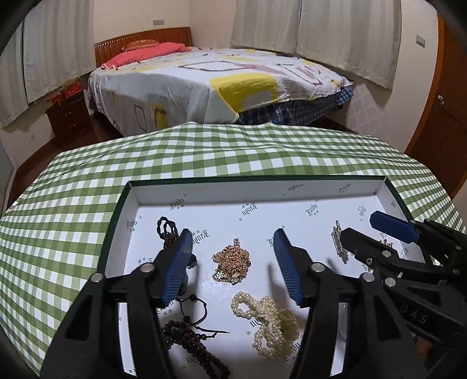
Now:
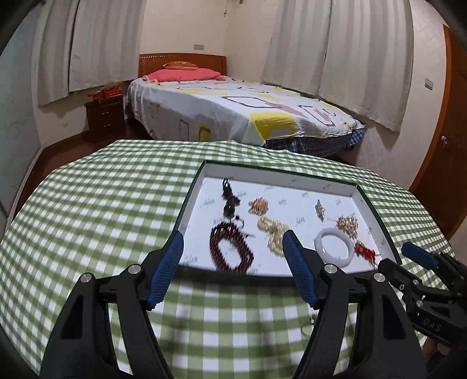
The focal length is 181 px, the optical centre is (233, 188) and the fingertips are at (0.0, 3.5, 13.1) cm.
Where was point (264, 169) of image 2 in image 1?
[239, 180]
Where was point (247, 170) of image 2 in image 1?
[208, 186]
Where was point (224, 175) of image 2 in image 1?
[169, 199]
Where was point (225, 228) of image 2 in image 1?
[169, 332]
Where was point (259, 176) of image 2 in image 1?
[231, 190]
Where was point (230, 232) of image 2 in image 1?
[180, 337]
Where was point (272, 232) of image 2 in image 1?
[260, 320]
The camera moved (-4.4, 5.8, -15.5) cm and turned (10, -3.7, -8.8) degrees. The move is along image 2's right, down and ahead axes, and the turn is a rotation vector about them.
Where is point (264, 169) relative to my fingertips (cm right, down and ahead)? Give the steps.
In image 1: (239, 180)
Lens distortion: small
Without the rotation = (239, 180) rotated by (-10, 3.7, 8.8) degrees = (250, 214)
Shift in y = 214 − 169 = 45 px
Pixels from centre = 214 − 188 = 26 px
Depth = (focal length × move down − pixels from centre × move ahead) / shift = (181 × 5.8 − 26 × (-15.5)) / 45 = (1049.8 − (-403)) / 45 = 1452.8 / 45 = 32.3 cm
Right of the camera = (x − centre x) × depth / focal length = (264 − 233) × 32.3 / 181 = 5.5 cm
Down from the camera = (y − centre y) × depth / focal length = (169 − 188) × 32.3 / 181 = -3.4 cm
From the fingertips = (right, down, depth) − fingertips = (5.5, -3.4, 32.3) − (0.0, 3.5, 13.1) = (5.5, -6.9, 19.2) cm
Between the fingers? no
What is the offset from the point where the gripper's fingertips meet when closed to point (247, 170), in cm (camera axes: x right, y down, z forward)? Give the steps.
In image 1: (208, 186)
Lens distortion: small
Without the rotation = (208, 186) rotated by (-10, 3.7, 8.8) degrees = (218, 215)
Shift in y = 215 − 170 = 45 px
Pixels from centre = 215 − 188 = 27 px
Depth = (focal length × move down − pixels from centre × move ahead) / shift = (181 × 5.8 − 27 × (-15.5)) / 45 = (1049.8 − (-418.5)) / 45 = 1468.3 / 45 = 32.6 cm
Right of the camera ≈ 2.4 cm
Down from the camera ≈ -3.1 cm
From the fingertips = (right, down, depth) − fingertips = (2.4, -3.1, 32.6) − (0.0, 3.5, 13.1) = (2.4, -6.6, 19.5) cm
Between the fingers? no
